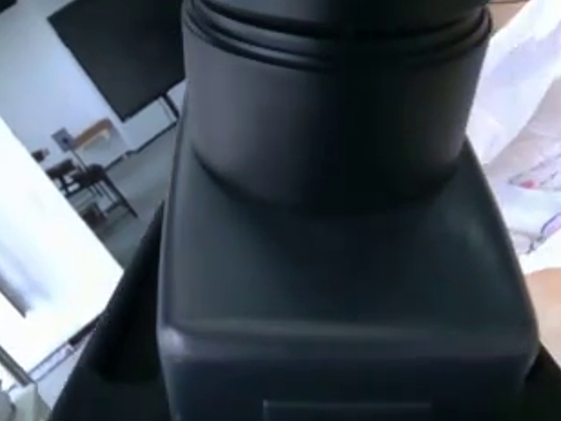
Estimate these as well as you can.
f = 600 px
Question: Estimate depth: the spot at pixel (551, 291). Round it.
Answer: 41 centimetres

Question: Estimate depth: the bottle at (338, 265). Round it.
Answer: 6 centimetres

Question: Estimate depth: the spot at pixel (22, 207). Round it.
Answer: 331 centimetres

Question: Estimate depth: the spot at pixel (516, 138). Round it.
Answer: 60 centimetres

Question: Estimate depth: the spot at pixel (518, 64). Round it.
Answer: 60 centimetres

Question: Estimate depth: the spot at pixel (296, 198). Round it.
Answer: 7 centimetres

